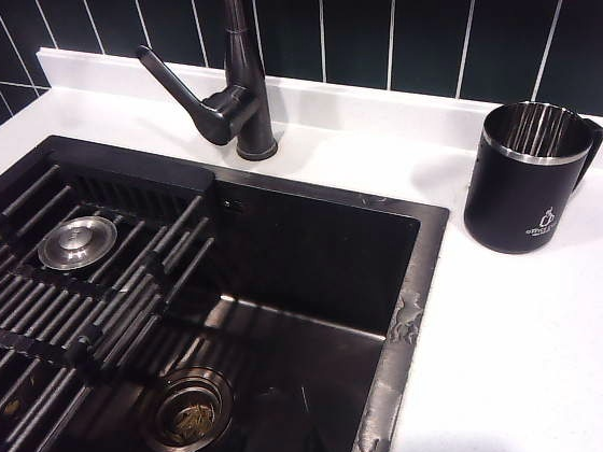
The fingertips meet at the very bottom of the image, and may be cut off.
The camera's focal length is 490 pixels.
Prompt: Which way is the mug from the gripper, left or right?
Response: right

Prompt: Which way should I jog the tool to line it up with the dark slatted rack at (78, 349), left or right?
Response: left

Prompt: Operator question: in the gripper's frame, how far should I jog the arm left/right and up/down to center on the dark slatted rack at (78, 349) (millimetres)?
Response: 203 left, then 200 down

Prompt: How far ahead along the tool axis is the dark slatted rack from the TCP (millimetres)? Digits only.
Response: 245

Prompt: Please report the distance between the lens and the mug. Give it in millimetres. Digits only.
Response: 378

